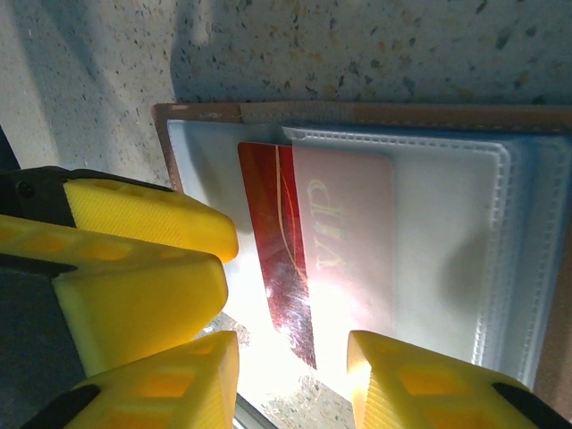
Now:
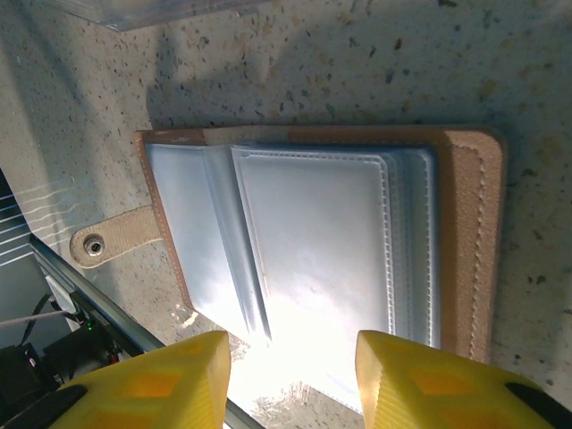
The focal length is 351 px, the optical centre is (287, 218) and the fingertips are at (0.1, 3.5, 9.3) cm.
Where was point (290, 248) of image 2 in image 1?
[348, 251]
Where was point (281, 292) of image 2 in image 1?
[327, 298]
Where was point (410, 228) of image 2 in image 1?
[521, 238]
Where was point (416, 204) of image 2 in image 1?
[536, 209]
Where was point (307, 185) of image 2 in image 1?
[382, 176]
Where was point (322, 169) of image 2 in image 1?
[408, 157]
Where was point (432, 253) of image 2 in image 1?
[549, 272]
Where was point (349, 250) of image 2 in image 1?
[433, 260]
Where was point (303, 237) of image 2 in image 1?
[369, 239]
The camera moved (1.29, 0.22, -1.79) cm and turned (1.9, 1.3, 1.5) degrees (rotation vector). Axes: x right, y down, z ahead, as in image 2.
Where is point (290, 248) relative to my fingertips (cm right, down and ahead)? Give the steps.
Match in image 1: (348, 251)
Lens distortion: small
With the camera's turn undone = (348, 251) rotated by (-1.9, -1.3, -1.5) degrees = (341, 261)
Shift in x = 341 - 290 = 51 px
Pixels from centre = 341 - 287 = 54 px
Depth = (focal length × move right - pixels from centre × move ahead) / shift = (351 × 1.29 - 54 × (-1.79)) / 51 = (452.79 - (-96.66)) / 51 = 549.45 / 51 = 10.8 cm
Right of the camera = (x - centre x) × depth / focal length = (290 - 287) × 10.8 / 351 = 0.1 cm
Down from the camera = (y - centre y) × depth / focal length = (248 - 218) × 10.8 / 351 = 0.9 cm
From the fingertips = (right, down, depth) - fingertips = (0.1, 0.9, 10.8) - (0.1, 3.5, 9.3) = (0.0, -2.6, 1.5) cm
Would the fingertips close on that exact spot? no
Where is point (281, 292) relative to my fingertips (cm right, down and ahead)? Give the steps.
Match in image 1: (327, 298)
Lens distortion: small
With the camera's turn undone = (327, 298) rotated by (-1.9, -1.3, -1.5) degrees = (321, 309)
Shift in x = 321 - 281 = 40 px
Pixels from centre = 321 - 287 = 34 px
Depth = (focal length × move right - pixels from centre × move ahead) / shift = (351 × 1.29 - 34 × (-1.79)) / 40 = (452.79 - (-60.86)) / 40 = 513.65 / 40 = 12.8 cm
Right of the camera = (x - centre x) × depth / focal length = (281 - 287) × 12.8 / 351 = -0.2 cm
Down from the camera = (y - centre y) × depth / focal length = (292 - 218) × 12.8 / 351 = 2.7 cm
From the fingertips = (right, down, depth) - fingertips = (-0.2, 2.7, 12.8) - (0.1, 3.5, 9.3) = (-0.3, -0.8, 3.5) cm
Would the fingertips close on that exact spot? no
